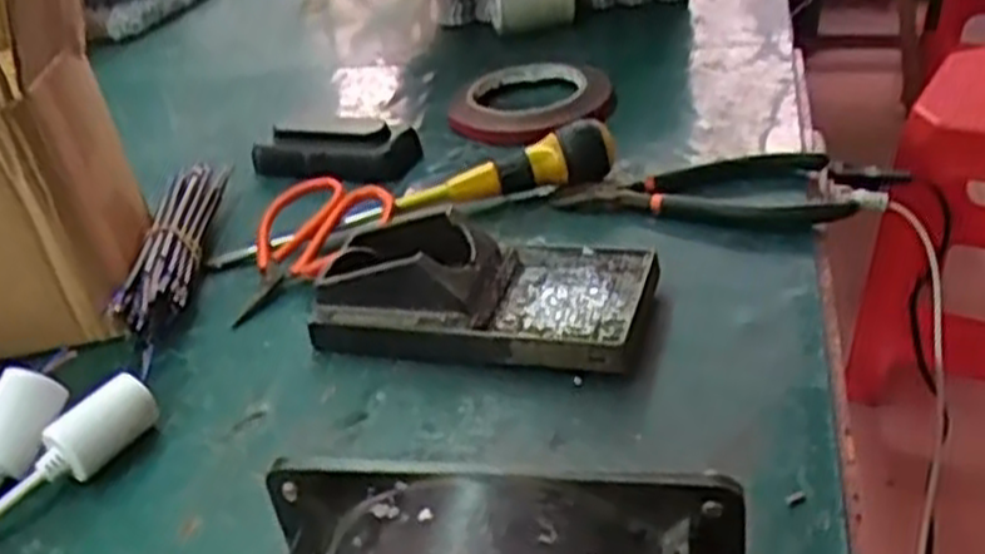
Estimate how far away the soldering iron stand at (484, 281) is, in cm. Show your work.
Endpoints: (317, 279), (650, 309)
True span ≈ 16.3 cm
Apparent span = √((650 − 317)² + (309 − 279)²) = 334 px
Focal length ≈ 990 px
Distance = focal length × true span / apparent span = 990 × 16.3 / 334 = 48.3 cm
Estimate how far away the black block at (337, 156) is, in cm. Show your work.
Endpoints: (251, 152), (423, 151)
True span ≈ 11.2 cm
Apparent span = √((423 − 251)² + (152 − 151)²) = 172 px
Distance = focal length × true span / apparent span = 990 × 11.2 / 172 = 64.5 cm
